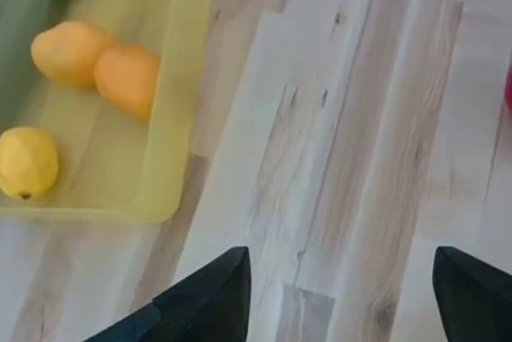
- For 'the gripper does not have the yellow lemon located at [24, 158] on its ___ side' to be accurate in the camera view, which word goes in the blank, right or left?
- Right.
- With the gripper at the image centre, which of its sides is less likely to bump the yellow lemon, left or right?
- Right.
